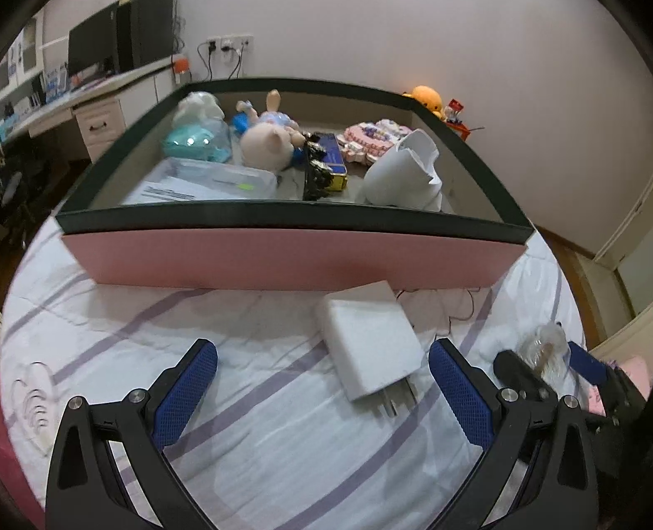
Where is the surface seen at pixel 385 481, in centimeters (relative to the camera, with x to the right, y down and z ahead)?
(2.8, 9.8, 8.3)

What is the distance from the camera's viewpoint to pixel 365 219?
0.102m

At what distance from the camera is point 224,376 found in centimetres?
10.4

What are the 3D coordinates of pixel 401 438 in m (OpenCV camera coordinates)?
(0.036, 0.082, 0.097)

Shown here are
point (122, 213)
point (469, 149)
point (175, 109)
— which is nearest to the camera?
point (122, 213)

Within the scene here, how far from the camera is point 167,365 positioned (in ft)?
0.326

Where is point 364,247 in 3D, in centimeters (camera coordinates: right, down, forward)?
(1.7, -0.8, 11.4)

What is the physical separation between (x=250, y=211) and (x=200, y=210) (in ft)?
0.066

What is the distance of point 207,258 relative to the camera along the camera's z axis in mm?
109

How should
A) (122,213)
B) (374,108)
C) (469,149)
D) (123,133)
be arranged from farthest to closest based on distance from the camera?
(374,108) → (469,149) → (123,133) → (122,213)

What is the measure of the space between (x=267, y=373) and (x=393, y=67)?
51.35 inches

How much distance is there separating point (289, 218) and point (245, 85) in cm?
23.7

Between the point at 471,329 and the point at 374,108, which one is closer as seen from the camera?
the point at 471,329

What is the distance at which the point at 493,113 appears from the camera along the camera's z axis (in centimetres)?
98.2

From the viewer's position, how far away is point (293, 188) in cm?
18.5

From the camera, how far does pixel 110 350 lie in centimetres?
9.4

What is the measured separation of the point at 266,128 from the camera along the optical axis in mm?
156

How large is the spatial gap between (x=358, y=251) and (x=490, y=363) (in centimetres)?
10.9

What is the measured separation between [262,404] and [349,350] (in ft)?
0.154

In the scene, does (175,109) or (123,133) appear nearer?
(123,133)

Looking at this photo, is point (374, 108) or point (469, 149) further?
point (374, 108)

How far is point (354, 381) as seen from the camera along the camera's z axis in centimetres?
9.8

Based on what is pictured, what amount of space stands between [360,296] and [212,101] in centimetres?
22.1
